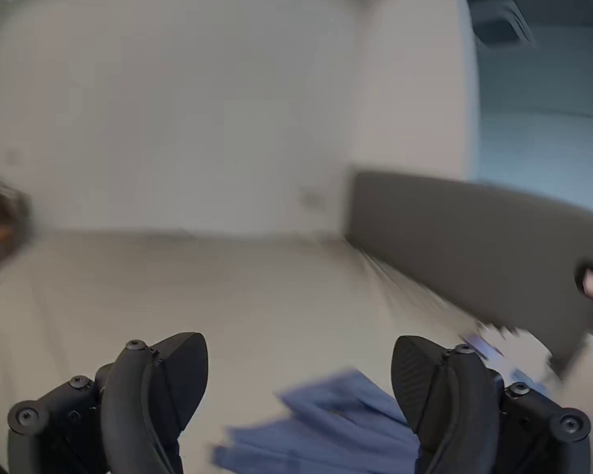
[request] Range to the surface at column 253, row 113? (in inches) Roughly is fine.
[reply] 48 inches.
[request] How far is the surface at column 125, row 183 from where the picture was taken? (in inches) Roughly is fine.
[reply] 42 inches.
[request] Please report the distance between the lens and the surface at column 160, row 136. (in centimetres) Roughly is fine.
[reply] 107 centimetres.
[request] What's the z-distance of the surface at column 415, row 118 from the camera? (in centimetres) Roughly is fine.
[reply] 102 centimetres.
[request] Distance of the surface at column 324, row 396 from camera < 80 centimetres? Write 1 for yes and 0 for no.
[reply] 1
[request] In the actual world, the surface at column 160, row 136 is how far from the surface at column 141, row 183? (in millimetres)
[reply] 287 millimetres.
